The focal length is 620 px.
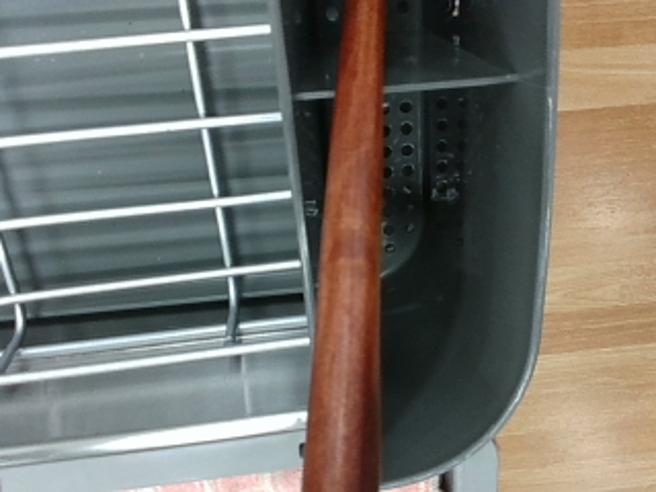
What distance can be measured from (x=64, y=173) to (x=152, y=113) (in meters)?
0.043

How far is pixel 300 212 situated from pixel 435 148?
0.108 meters

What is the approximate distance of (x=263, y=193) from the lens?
0.240 m

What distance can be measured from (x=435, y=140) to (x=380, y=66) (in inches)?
4.10

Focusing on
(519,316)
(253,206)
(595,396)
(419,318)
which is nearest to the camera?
(519,316)

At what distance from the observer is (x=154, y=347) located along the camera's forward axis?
0.247 m

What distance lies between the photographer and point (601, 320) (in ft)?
1.113

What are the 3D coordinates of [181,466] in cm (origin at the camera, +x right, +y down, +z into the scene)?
(-5.1, 7.1, 20.3)

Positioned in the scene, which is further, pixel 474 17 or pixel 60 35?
pixel 60 35

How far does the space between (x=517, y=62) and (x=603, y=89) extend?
17.3 centimetres

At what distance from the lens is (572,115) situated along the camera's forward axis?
28.9 centimetres

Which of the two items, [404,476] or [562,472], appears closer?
[404,476]

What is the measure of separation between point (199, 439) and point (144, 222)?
0.324 ft

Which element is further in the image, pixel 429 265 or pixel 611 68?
pixel 611 68

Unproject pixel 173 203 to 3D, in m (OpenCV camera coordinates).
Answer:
(-0.063, -0.016, 0.239)

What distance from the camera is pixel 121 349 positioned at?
247mm

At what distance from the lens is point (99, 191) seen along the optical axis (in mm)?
251

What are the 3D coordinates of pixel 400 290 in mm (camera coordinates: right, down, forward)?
(24, 18, 242)

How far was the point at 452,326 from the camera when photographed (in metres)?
0.199

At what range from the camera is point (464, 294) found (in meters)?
0.197

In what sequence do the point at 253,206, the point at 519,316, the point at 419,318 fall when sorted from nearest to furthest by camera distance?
the point at 519,316, the point at 419,318, the point at 253,206

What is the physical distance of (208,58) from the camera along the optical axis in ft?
0.753

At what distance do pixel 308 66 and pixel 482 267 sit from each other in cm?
7.4
